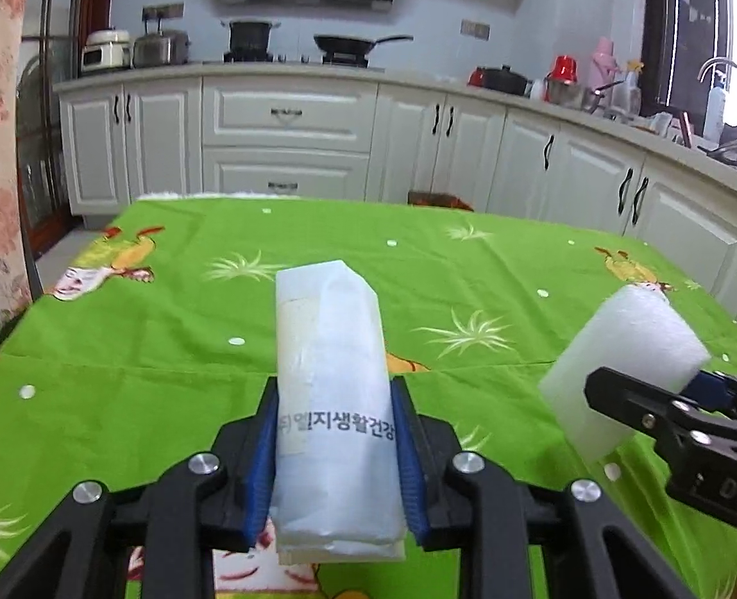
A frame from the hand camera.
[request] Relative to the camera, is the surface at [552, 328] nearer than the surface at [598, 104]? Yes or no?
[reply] Yes
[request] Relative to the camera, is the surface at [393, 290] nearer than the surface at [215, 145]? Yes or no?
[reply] Yes
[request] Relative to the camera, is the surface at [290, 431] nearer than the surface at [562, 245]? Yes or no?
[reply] Yes
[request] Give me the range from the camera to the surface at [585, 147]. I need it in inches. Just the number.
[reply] 41.6
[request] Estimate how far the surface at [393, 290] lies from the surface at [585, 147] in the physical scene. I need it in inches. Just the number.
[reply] 43.5
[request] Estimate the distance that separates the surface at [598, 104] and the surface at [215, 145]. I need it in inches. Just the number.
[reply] 61.0
